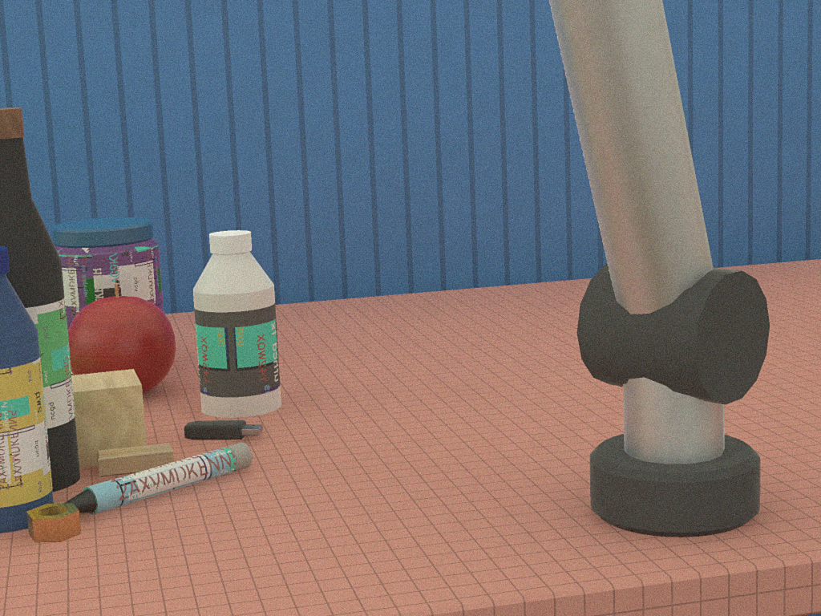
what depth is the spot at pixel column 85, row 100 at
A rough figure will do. Approximately 1.5 metres.
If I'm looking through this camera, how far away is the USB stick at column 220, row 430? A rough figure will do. Approximately 1.0 metres.
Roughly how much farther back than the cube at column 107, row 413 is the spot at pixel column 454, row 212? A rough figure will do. Approximately 0.7 metres.
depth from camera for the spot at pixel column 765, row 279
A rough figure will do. Approximately 1.5 metres.
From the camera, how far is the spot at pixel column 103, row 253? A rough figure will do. Approximately 1.1 metres.
